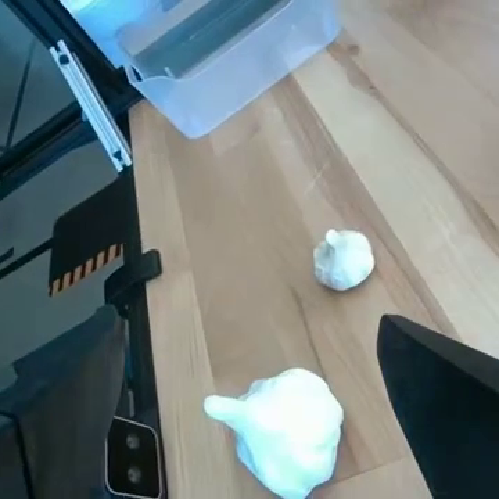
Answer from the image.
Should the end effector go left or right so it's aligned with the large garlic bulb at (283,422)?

The answer is right.

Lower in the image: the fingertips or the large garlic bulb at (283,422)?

In the image, the large garlic bulb at (283,422) appears lower than the fingertips.

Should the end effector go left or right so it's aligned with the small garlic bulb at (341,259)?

The answer is right.

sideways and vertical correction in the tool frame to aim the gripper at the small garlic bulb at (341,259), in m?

It's 0.061 meters to the right and 0.038 meters down in the gripper's frame.

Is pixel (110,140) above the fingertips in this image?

Yes.

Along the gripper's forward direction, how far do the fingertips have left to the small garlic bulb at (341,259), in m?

0.143 meters ahead.

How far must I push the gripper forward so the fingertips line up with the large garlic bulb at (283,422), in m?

0.067 meters from the fingertips.

